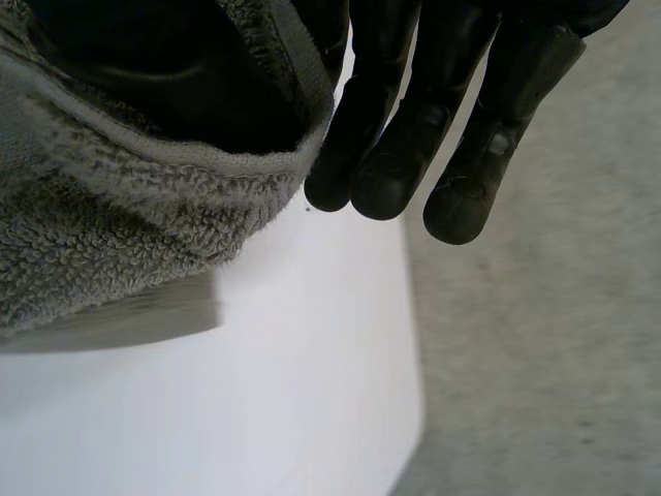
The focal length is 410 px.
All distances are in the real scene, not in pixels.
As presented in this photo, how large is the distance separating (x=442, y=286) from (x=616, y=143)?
0.891 ft

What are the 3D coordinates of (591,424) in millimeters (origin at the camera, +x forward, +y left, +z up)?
(505, -332, -225)

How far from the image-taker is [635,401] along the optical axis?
18.91 inches

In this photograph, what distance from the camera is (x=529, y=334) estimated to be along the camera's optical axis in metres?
0.531

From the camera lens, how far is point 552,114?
0.497 m

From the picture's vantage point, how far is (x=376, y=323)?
1.593ft

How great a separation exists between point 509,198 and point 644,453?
0.342 meters

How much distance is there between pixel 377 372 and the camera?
0.474 m

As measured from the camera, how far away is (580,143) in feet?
1.591

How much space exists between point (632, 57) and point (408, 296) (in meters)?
0.388

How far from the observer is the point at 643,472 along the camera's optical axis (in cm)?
48.3

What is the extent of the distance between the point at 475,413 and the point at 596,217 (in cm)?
30.8

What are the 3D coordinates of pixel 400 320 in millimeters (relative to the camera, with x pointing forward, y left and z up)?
(549, -99, -103)

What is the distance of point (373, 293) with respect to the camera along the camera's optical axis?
487 millimetres

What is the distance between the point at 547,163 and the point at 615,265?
144 millimetres

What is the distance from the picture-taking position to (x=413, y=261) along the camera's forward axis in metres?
0.598

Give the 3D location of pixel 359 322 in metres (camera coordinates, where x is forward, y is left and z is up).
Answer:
(0.447, -0.036, -0.086)

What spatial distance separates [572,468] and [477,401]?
134 millimetres
